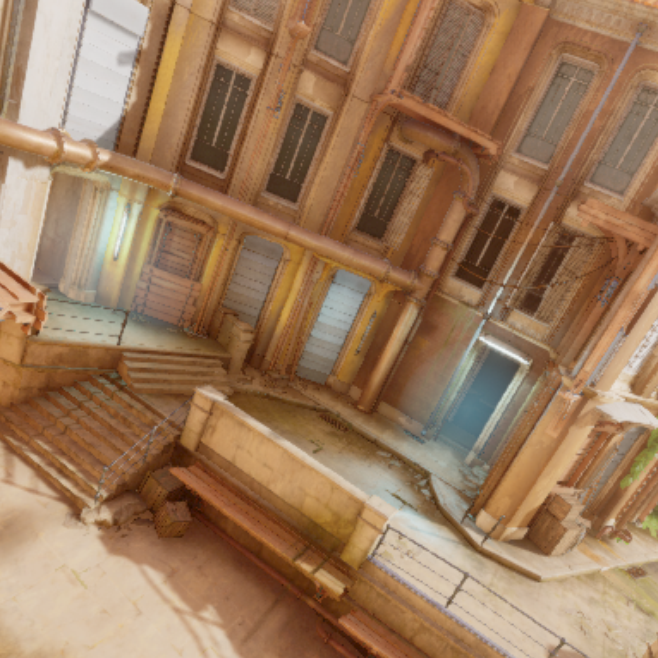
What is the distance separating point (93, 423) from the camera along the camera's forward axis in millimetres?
13049

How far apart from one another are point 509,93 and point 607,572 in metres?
13.8

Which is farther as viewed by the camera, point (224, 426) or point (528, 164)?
point (528, 164)

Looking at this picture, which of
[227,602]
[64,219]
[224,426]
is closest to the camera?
[227,602]

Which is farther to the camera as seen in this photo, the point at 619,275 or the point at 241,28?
the point at 241,28

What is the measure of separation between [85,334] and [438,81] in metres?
12.0

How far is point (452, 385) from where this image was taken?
17.5m

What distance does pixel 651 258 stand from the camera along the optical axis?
40.0 feet

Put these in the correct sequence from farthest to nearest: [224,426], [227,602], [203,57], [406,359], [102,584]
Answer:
[406,359]
[203,57]
[224,426]
[227,602]
[102,584]

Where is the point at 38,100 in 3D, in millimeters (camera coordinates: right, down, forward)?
(-6211, -4769, 12699)

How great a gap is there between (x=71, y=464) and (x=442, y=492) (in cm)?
958

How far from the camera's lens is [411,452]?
1664 centimetres

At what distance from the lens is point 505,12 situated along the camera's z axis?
16.1 meters

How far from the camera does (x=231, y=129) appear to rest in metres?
16.3

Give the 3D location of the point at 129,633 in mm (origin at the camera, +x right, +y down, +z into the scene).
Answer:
(-3745, 5726, 9669)

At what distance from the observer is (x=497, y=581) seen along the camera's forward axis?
478 inches

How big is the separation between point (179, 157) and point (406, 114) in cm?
636

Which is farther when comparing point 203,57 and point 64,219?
point 64,219

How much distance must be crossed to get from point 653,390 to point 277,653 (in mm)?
11863

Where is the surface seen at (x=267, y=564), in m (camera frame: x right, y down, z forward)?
(-1.42, 5.44, 12.01)

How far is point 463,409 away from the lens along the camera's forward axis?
2418 cm

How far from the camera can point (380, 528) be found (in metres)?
10.7

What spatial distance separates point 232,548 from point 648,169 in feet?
47.3
